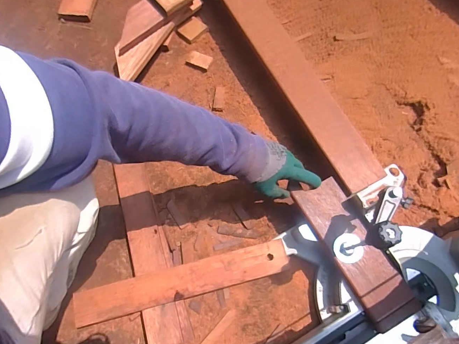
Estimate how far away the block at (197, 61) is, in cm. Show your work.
Opposite edges: (187, 56), (210, 65)
True size ~ 6.7 cm
Size in pixels = sqrt((210 - 187)**2 + (65 - 56)**2) = 25 px
Focal length ~ 280 px
Distance from the camera = focal length * true size / size in pixels = 280 * 6.7 / 25 = 75.0 cm
